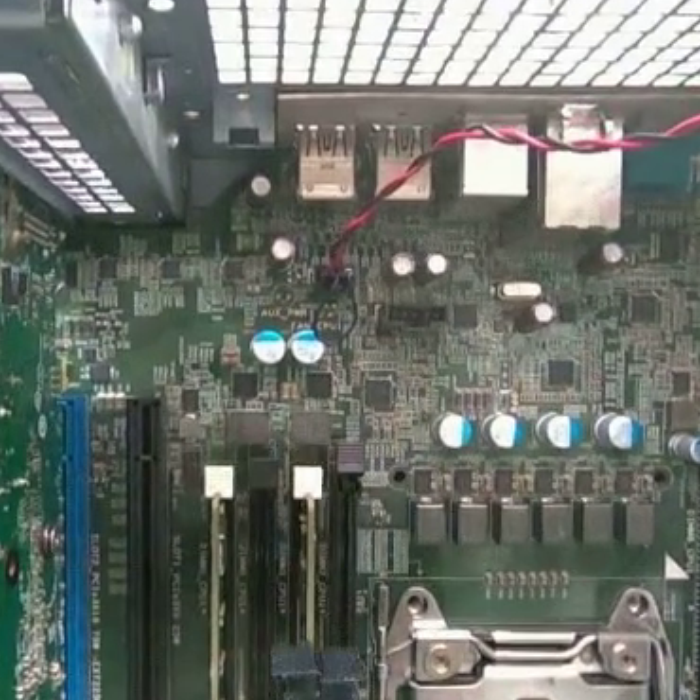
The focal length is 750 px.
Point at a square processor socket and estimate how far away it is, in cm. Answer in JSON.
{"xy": [534, 665], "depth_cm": 18.5}
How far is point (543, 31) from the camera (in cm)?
12.6
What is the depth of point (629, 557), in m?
0.190
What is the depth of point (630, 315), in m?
0.188
